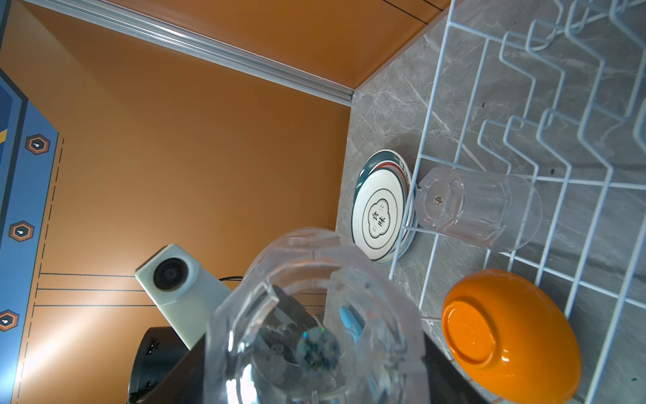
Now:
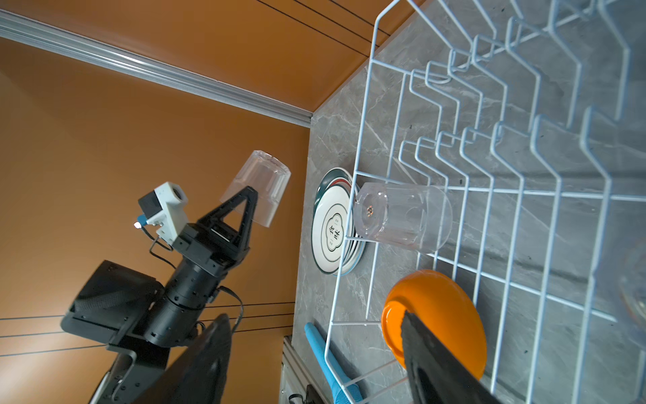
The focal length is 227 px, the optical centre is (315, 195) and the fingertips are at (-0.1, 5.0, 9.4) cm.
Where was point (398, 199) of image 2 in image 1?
[471, 188]
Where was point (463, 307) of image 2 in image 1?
[550, 318]
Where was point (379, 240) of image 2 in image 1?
[445, 233]
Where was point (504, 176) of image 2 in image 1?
[623, 168]
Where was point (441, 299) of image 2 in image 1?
[521, 306]
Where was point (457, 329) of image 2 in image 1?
[540, 341]
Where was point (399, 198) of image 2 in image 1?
[471, 187]
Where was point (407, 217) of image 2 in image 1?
[474, 208]
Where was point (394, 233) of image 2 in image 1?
[466, 227]
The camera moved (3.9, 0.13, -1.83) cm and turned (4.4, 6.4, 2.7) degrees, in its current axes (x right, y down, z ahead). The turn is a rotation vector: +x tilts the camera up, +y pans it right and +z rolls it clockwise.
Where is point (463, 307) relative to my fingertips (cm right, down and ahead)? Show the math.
Same point in image 1: (550, 318)
Lens distortion: small
Corrected for the turn = (550, 318) rotated by (-4.4, -6.4, -2.7) degrees = (516, 317)
Parallax in x = 516 - 463 = 53 px
Pixels from centre = 516 - 315 = 201 px
Depth = (focal length * move right - pixels from centre * move ahead) / parallax = (227 * 3.9 - 201 * (-1.83)) / 53 = (885.3 - (-367.83)) / 53 = 1253.13 / 53 = 23.6 cm
Right of the camera: about 15.5 cm
Down from the camera: about 10.9 cm
Offset = (right, down, depth) - fingertips = (15.5, 10.9, 23.6) - (-0.1, 5.0, 9.4) = (15.6, 5.9, 14.2) cm
Between the fingers? no
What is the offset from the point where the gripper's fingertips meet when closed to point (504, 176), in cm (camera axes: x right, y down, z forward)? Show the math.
Same point in image 1: (623, 168)
Lens distortion: small
Corrected for the turn = (623, 168) rotated by (-4.4, -6.4, -2.7) degrees = (557, 176)
Parallax in x = 557 - 504 = 53 px
Pixels from centre = 557 - 315 = 242 px
Depth = (focal length * move right - pixels from centre * move ahead) / parallax = (227 * 3.9 - 242 * (-1.83)) / 53 = (885.3 - (-442.86)) / 53 = 1328.16 / 53 = 25.1 cm
Right of the camera = (x - centre x) * depth / focal length = (504 - 315) * 25.1 / 227 = 20.9 cm
Down from the camera = (y - centre y) * depth / focal length = (176 - 195) * 25.1 / 227 = -2.1 cm
Offset = (right, down, depth) - fingertips = (20.9, -2.1, 25.1) - (-0.1, 5.0, 9.4) = (21.0, -7.1, 15.7) cm
Between the fingers? no
